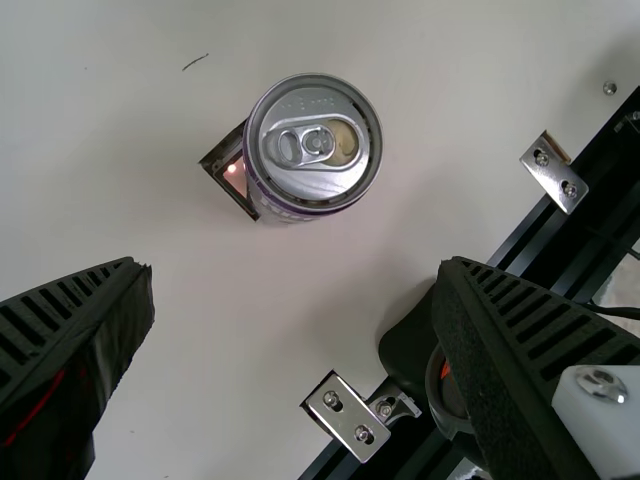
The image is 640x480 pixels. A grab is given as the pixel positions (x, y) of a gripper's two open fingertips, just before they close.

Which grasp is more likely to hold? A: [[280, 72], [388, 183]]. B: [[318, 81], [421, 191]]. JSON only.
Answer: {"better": "A", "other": "slips"}

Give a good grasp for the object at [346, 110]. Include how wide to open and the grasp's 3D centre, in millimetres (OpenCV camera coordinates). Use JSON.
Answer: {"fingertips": [[237, 103], [369, 209]], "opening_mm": 78, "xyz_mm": [-7, -35, 182]}

